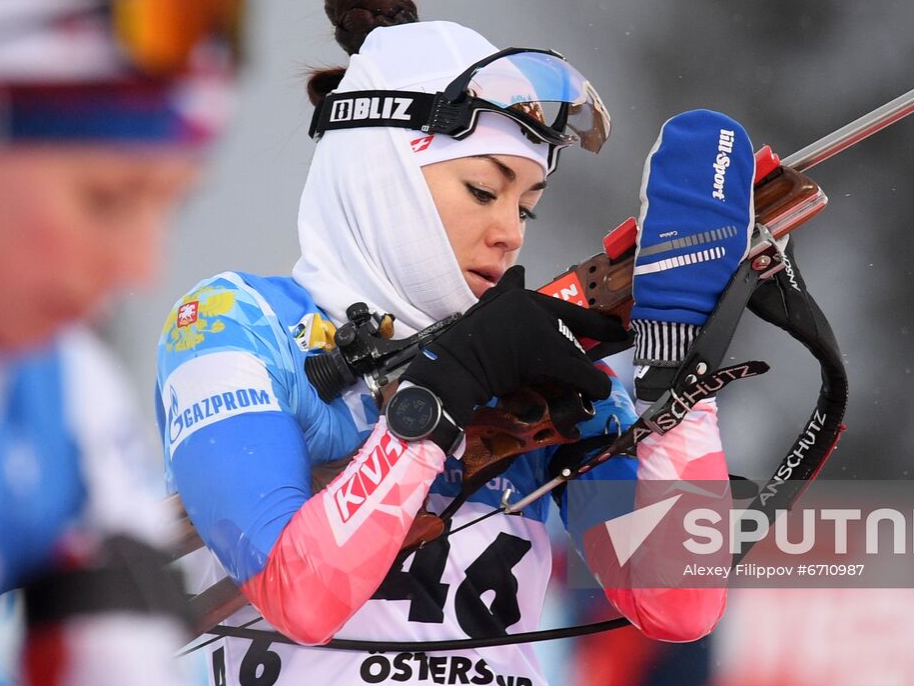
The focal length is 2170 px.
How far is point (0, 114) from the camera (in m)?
1.171
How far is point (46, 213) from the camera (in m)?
1.181
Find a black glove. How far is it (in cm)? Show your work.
Pixel: (513, 349)
Opposite edges: (402, 377), (622, 326)
Size in pixels = √((622 − 402)² + (377 − 326)²) = 226 px
Physical size ≈ 19.6 cm
Depth = focal length × physical size / size in pixels = 2170 × 19.6 / 226 = 188.2 cm
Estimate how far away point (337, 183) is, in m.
2.092
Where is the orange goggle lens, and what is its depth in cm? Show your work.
Pixel: (174, 17)
Opposite edges: (114, 19), (241, 17)
Size in pixels = √((241 − 114)² + (19 − 17)²) = 127 px
Physical size ≈ 6.9 cm
Depth = focal length × physical size / size in pixels = 2170 × 6.9 / 127 = 117.9 cm
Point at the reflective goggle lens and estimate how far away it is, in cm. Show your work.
Pixel: (544, 97)
Opposite edges: (479, 68), (608, 129)
Size in pixels = √((608 − 479)² + (129 − 68)²) = 143 px
Physical size ≈ 13.8 cm
Depth = focal length × physical size / size in pixels = 2170 × 13.8 / 143 = 209.4 cm
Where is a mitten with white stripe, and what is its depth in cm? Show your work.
Pixel: (689, 229)
Opposite edges: (659, 363), (715, 114)
Size in pixels = √((715 − 659)² + (363 − 114)²) = 255 px
Physical size ≈ 23.4 cm
Depth = focal length × physical size / size in pixels = 2170 × 23.4 / 255 = 199.1 cm
